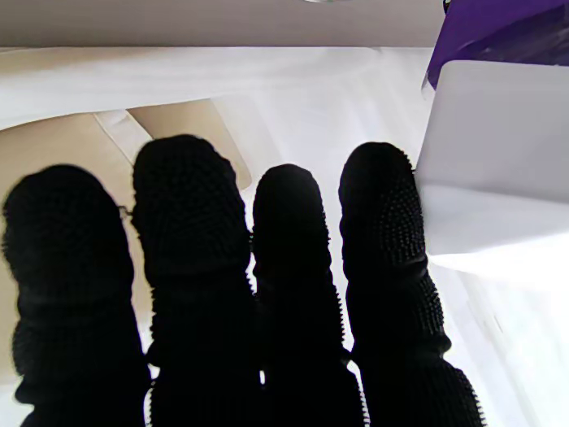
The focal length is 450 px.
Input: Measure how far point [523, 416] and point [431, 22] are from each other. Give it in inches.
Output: 21.4 inches
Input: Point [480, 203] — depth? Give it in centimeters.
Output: 9.0 centimeters
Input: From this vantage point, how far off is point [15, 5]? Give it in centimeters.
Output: 34.1 centimeters
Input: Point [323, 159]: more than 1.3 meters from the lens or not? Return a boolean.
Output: false
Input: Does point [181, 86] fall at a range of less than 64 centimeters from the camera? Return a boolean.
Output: true
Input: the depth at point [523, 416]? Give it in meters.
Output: 0.584 meters
